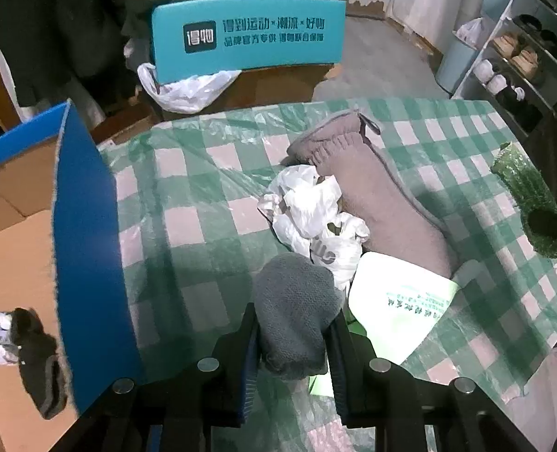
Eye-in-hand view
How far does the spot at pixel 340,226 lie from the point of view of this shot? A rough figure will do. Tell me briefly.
It's 22 cm away.
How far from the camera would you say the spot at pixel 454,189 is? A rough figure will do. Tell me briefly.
About 32 cm from the camera.
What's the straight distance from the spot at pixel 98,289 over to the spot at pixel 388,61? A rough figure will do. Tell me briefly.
It's about 144 cm.
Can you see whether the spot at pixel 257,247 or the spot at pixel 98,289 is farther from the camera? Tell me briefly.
That would be the spot at pixel 257,247.
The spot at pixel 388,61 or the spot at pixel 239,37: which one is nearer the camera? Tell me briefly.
The spot at pixel 239,37 is closer.
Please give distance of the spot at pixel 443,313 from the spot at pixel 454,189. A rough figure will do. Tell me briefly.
Somewhere around 17 cm.
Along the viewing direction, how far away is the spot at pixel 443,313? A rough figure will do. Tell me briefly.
Estimated at 24 cm.
